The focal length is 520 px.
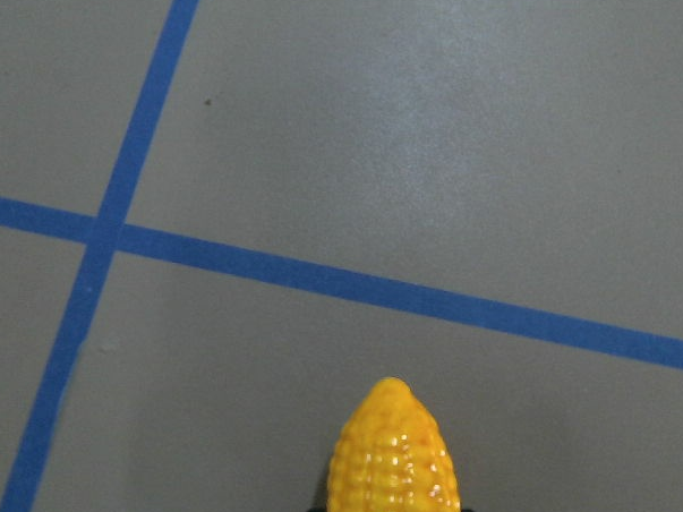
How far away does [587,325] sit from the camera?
17.6 cm

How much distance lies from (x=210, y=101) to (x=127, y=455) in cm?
12.4

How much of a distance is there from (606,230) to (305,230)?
107 mm

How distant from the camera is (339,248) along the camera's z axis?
0.591 feet

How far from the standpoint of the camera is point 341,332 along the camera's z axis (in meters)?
0.17

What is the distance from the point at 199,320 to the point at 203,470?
4.7cm

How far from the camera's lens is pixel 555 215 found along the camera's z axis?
186 millimetres

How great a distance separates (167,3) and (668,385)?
8.97 inches

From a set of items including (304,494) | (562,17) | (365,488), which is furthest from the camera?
(562,17)

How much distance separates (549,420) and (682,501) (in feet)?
0.15

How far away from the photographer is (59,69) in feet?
0.64

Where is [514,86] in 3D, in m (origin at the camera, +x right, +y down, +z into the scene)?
(0.066, -0.064, 0.198)

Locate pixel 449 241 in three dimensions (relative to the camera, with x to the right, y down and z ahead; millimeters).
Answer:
(38, -5, 182)

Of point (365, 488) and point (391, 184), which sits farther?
point (391, 184)

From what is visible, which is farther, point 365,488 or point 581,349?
point 581,349

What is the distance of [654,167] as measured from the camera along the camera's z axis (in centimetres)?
19.2

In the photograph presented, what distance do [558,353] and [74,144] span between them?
0.601ft

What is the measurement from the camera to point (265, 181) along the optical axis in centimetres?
18.5

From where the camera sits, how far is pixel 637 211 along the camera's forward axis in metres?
0.19

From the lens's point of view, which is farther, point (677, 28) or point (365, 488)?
point (677, 28)

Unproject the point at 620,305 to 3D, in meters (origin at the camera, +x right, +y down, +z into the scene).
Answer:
(0.095, 0.017, 0.178)

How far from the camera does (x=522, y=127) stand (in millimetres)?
194

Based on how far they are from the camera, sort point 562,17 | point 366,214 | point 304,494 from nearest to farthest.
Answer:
point 304,494 → point 366,214 → point 562,17
